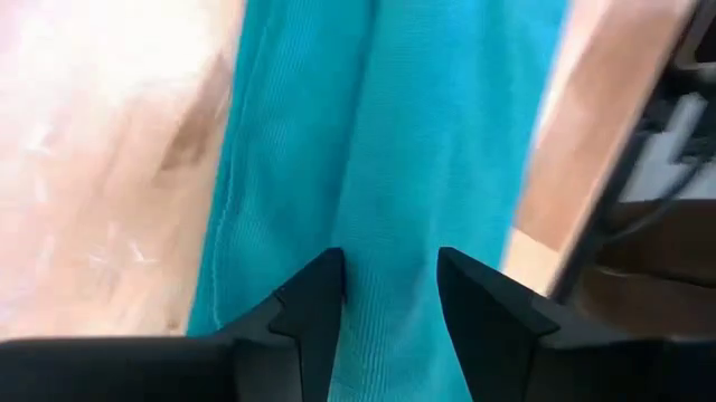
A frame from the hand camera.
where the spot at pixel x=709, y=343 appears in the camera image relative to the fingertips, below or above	below
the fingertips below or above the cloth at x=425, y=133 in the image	below
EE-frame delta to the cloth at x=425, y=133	0.4 in to the right; 1.5 in up; 0.8 in forward
